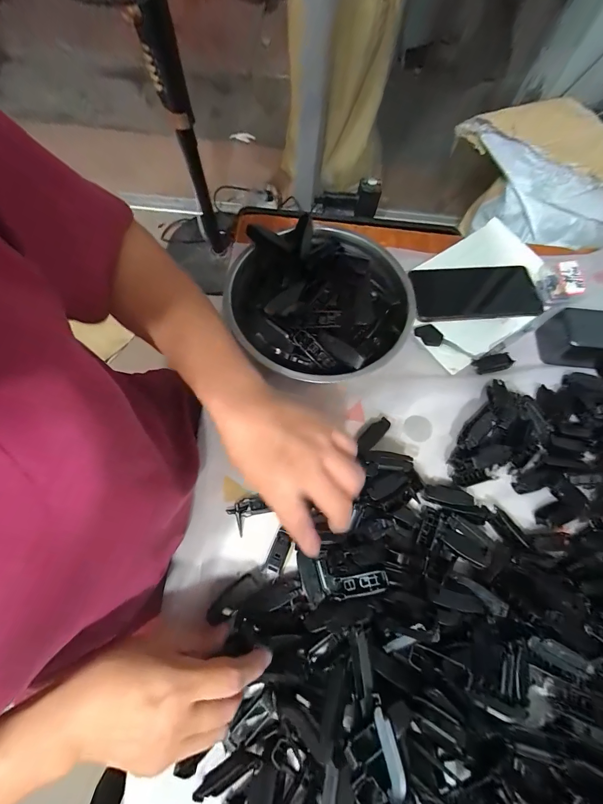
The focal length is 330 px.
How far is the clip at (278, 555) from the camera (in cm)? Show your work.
Edge pixels: (286, 532), (267, 576)
Physical size ≈ 4.5 cm
Apparent size = √((286 - 267)² + (576 - 532)²) = 48 px
Distance from the camera = focal length × physical size / apparent size = 330 × 4.5 / 48 = 30.9 cm
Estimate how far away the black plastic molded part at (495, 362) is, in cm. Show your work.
Edge pixels: (473, 368), (512, 359)
Physical size ≈ 4.9 cm
Apparent size = √((512 - 473)² + (368 - 359)²) = 40 px
Distance from the camera = focal length × physical size / apparent size = 330 × 4.9 / 40 = 40.4 cm
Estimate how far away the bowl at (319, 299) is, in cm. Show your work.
Edge pixels: (223, 299), (415, 299)
Physical size ≈ 21.9 cm
Apparent size = 415 - 223 = 192 px
Distance from the camera = focal length × physical size / apparent size = 330 × 21.9 / 192 = 37.6 cm
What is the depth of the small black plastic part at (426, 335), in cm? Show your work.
Edge pixels: (414, 334), (443, 334)
Physical size ≈ 3.6 cm
Apparent size = 443 - 414 = 29 px
Distance from the camera = focal length × physical size / apparent size = 330 × 3.6 / 29 = 41.0 cm
